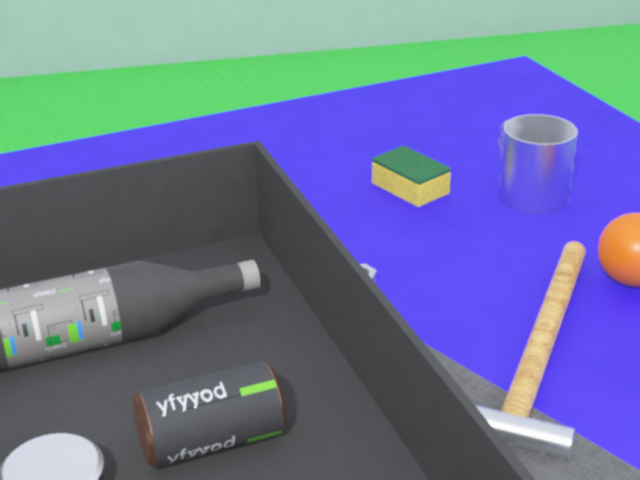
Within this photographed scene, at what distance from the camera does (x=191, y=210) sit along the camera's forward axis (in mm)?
1212

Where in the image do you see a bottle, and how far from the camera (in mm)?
[106,307], 1029 mm

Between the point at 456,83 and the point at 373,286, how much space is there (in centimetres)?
78.5

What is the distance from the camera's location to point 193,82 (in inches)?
147.94

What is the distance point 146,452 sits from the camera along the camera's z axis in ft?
2.968

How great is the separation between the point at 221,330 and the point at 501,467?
16.12 inches

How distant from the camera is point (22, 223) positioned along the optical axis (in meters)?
1.143

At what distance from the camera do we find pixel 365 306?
96.4cm

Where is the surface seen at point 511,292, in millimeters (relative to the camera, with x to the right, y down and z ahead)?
(207, 57, 1153)

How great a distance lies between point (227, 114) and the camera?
1570 millimetres

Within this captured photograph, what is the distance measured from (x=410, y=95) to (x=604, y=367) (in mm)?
692

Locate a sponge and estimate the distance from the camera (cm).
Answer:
(411, 175), 131.2 cm

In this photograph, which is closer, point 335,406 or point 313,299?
point 335,406

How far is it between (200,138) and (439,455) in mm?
756

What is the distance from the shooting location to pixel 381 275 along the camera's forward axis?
1186 mm

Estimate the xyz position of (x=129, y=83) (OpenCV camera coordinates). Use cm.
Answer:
(-67.2, -55.2, 375.8)

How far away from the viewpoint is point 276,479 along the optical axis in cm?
90.5

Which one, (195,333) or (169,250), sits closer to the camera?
(195,333)

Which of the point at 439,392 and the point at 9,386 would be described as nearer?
the point at 439,392
